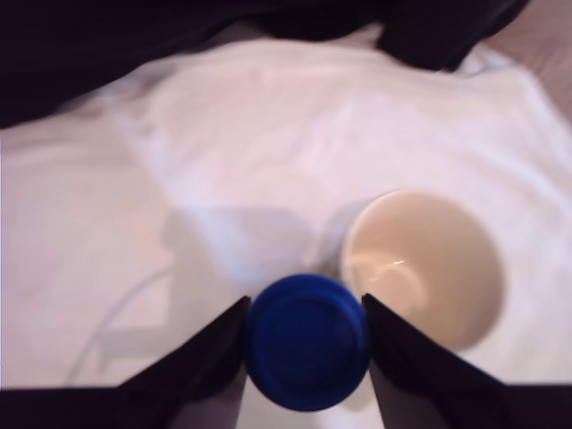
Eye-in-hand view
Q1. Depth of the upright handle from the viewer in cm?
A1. not visible

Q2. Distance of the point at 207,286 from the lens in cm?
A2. 29.2 cm

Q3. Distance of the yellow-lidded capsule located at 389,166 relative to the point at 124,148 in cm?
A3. not found

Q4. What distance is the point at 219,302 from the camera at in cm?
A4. 28.8 cm

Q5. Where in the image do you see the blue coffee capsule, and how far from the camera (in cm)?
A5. 307,341, 10.4 cm

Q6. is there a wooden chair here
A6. no

